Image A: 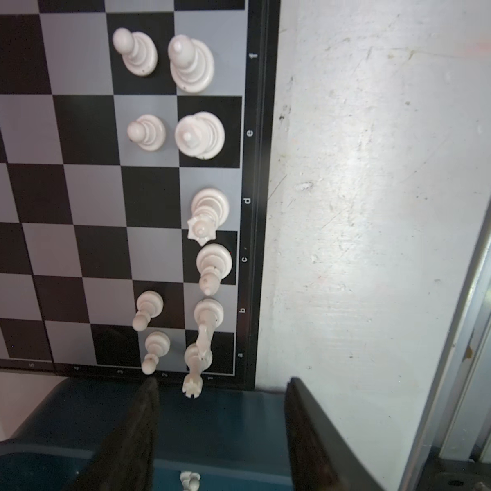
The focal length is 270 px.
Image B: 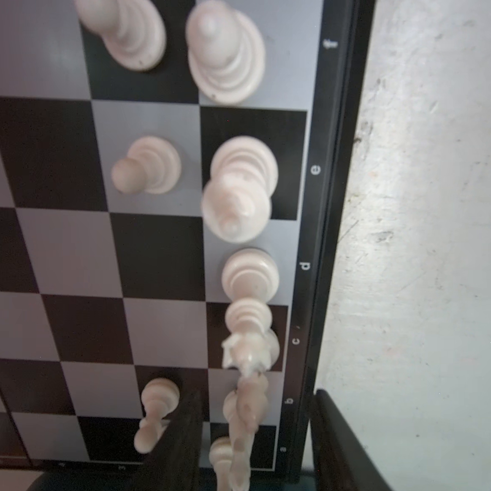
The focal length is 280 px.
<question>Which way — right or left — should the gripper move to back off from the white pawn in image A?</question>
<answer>right</answer>
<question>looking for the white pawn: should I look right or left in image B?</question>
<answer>left</answer>
